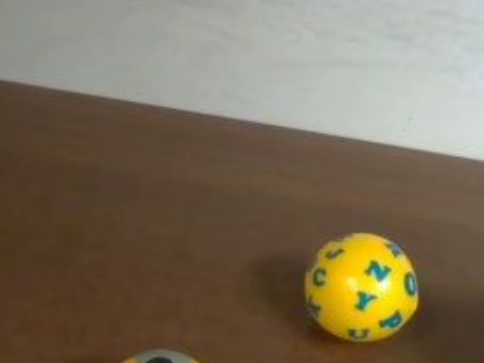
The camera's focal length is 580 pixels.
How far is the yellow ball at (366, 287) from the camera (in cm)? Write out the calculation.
Physical span ≈ 6.3 cm
Edges: (306, 287), (417, 287)
Span in pixels = 417 − 306 = 111 px
Distance = focal length × physical span ÷ span in pixels = 580 × 6.3 ÷ 111 = 32.9 cm
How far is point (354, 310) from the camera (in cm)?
32.1
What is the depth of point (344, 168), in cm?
56.3
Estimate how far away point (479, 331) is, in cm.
38.2
